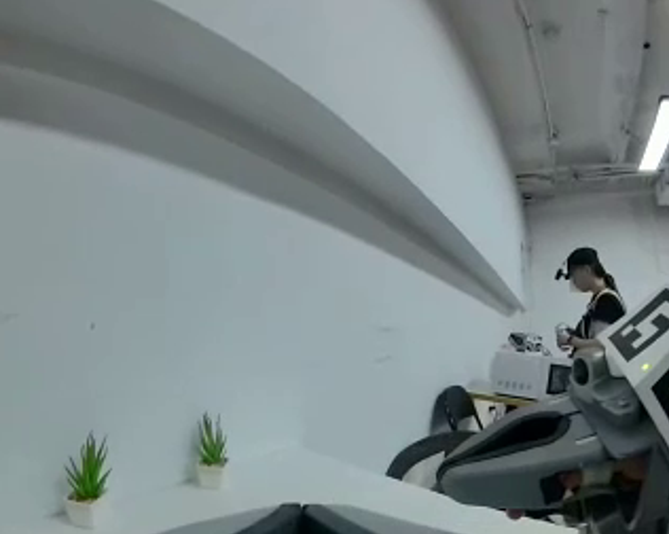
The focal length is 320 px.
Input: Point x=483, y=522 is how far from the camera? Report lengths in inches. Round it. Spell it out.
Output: fifteen inches
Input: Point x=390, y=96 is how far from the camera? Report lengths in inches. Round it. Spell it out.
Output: thirty-seven inches
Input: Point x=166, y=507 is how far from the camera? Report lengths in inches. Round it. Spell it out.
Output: fourteen inches
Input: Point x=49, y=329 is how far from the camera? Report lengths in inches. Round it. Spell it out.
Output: thirteen inches
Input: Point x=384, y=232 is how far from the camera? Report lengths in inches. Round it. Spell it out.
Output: forty-six inches
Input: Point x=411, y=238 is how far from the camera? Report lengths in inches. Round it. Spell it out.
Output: fifty-three inches
